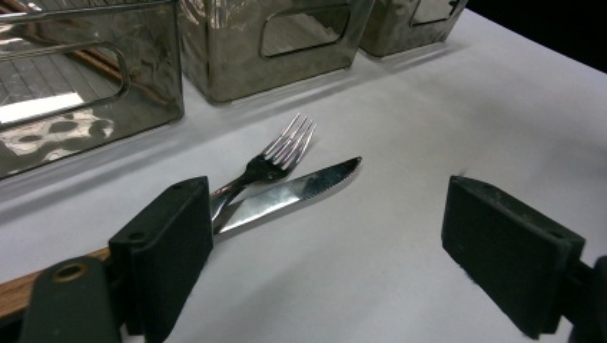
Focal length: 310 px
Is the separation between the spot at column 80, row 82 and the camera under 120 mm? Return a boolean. False
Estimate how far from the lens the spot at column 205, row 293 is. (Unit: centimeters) 13.7 cm
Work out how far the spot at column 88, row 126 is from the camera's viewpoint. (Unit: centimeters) 16.1 cm
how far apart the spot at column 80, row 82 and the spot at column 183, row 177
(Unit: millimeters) 107 mm
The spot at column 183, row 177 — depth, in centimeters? 17.6 cm
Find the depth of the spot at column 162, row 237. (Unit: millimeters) 64 mm
